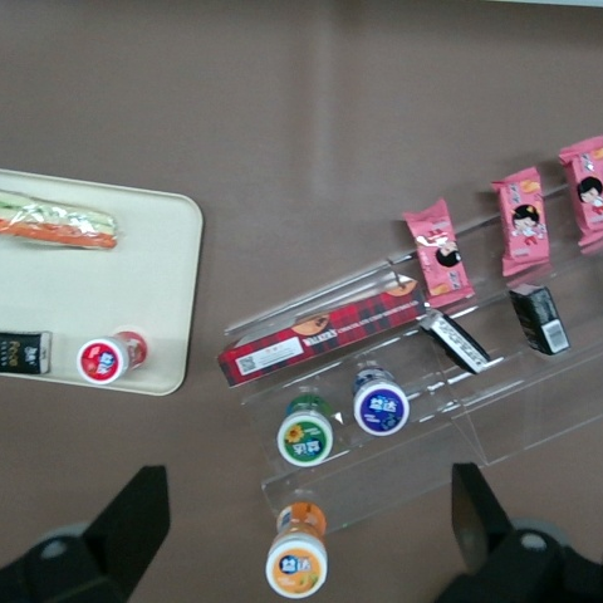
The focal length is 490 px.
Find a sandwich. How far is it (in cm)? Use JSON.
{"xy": [43, 219], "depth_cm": 56.2}
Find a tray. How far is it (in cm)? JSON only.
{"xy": [127, 251], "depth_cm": 63.6}
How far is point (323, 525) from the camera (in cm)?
49.5
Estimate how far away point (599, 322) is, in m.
0.661
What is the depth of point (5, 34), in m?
0.612
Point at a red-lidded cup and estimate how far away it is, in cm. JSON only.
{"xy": [106, 357], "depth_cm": 56.4}
